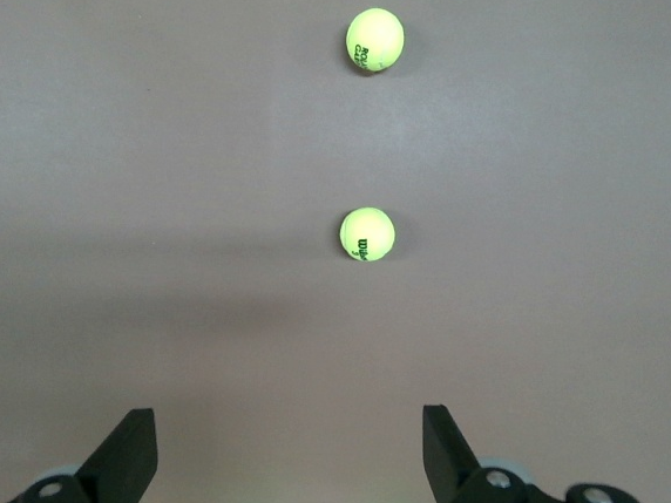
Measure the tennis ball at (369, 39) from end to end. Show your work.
Real size ~ 6.6 cm
Endpoints: (346, 39), (404, 39)
Size in the image = 404 - 346 = 58 px
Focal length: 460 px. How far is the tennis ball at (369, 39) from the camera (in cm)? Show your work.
Distance from the camera = focal length * real size / size in the image = 460 * 6.6 / 58 = 52.3 cm
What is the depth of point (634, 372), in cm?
62.8
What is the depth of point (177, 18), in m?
0.57
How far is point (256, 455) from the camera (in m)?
0.67
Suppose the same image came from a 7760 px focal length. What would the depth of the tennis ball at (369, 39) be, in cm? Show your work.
Distance from the camera = focal length * real size / size in the image = 7760 * 6.6 / 58 = 883.0 cm
